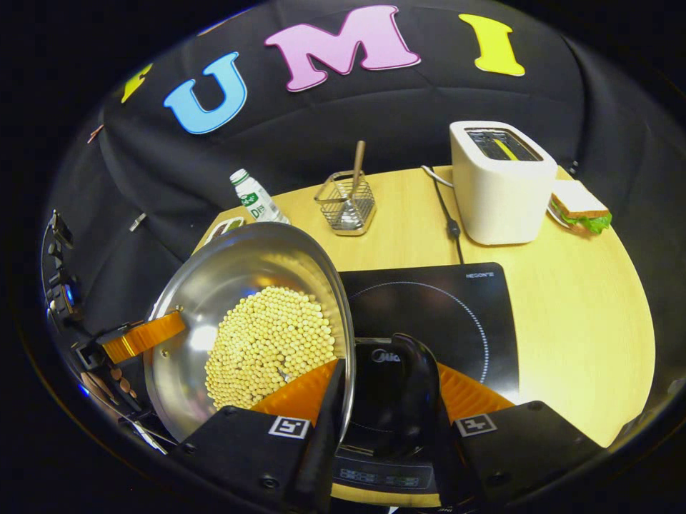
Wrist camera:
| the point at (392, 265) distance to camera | 374 mm |
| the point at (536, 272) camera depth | 256 mm |
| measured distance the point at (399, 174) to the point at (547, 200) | 398 mm |
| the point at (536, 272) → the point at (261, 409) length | 377 mm |
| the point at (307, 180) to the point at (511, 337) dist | 781 mm |
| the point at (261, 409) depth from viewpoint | 72 mm |
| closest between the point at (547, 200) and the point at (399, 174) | The point at (547, 200) |
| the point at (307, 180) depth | 777 mm |
